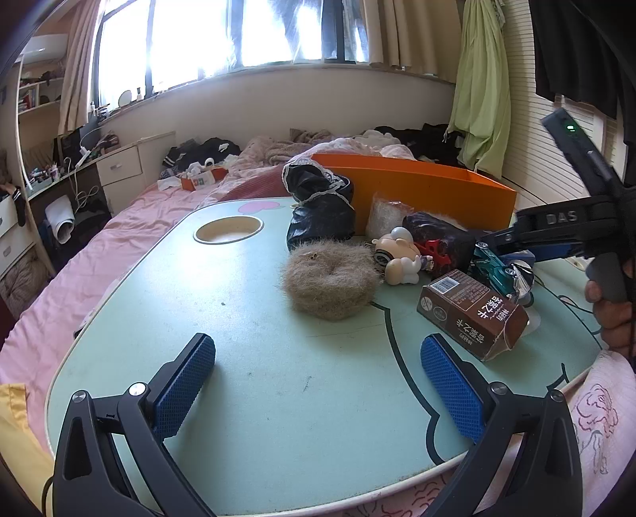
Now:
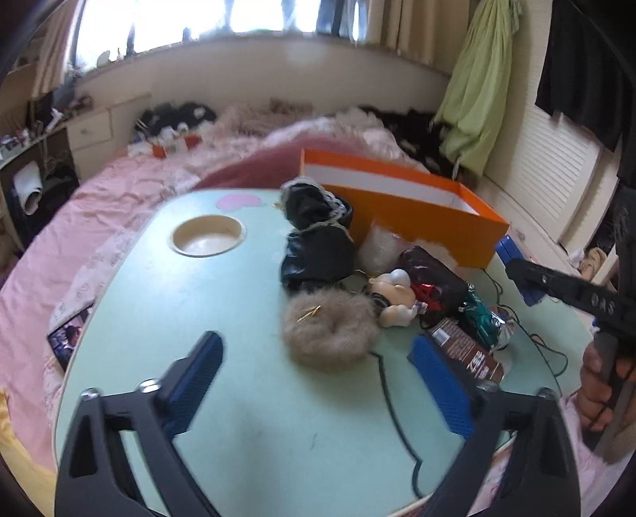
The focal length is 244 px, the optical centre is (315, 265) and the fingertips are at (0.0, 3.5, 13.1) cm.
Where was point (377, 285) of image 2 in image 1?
[380, 243]
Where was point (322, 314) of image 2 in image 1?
[319, 258]
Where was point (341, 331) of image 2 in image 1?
[337, 271]
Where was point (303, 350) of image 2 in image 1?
[299, 289]
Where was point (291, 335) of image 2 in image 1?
[289, 278]
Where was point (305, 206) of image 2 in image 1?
[304, 178]
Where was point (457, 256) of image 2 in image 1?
[466, 225]
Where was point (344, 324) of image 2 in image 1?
[340, 266]
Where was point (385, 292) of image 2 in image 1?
[387, 248]
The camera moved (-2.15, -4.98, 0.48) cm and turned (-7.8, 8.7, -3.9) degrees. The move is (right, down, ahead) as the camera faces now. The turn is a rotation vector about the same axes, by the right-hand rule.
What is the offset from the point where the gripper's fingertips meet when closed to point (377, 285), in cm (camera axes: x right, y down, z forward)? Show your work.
Match in image 1: (380, 243)
Lens distortion: small
Without the rotation = (380, 243) rotated by (7.8, -8.7, 3.9) degrees = (345, 213)
Shift in y = 213 − 285 = -72 px
Pixels from centre = 213 − 265 = -52 px
Depth = (focal length × move down − pixels from centre × move ahead) / shift = (244 × (-4.98) − (-52) × 0.48) / (-72) = (-1215.12 − (-24.96)) / (-72) = -1190.16 / (-72) = 16.5 cm
Right of the camera = (x − centre x) × depth / focal length = (377 − 315) × 16.5 / 244 = 4.2 cm
Down from the camera = (y − centre y) × depth / focal length = (285 − 265) × 16.5 / 244 = 1.4 cm
From the fingertips = (right, down, depth) − fingertips = (4.2, 1.4, 16.5) − (0.0, 3.5, 13.1) = (4.2, -2.1, 3.4) cm
Between the fingers? no
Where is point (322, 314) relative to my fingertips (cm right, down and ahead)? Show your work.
Match in image 1: (319, 258)
Lens distortion: small
Without the rotation = (319, 258) rotated by (7.8, -8.7, 3.9) degrees = (283, 223)
Shift in y = 223 − 314 = -91 px
Pixels from centre = 223 − 265 = -42 px
Depth = (focal length × move down − pixels from centre × move ahead) / shift = (244 × (-4.98) − (-42) × 0.48) / (-91) = (-1215.12 − (-20.16)) / (-91) = -1194.96 / (-91) = 13.1 cm
Right of the camera = (x − centre x) × depth / focal length = (322 − 315) × 13.1 / 244 = 0.4 cm
Down from the camera = (y − centre y) × depth / focal length = (314 − 265) × 13.1 / 244 = 2.6 cm
From the fingertips = (right, down, depth) − fingertips = (0.4, 2.6, 13.1) − (0.0, 3.5, 13.1) = (0.4, -0.9, 0.0) cm
Between the fingers? yes
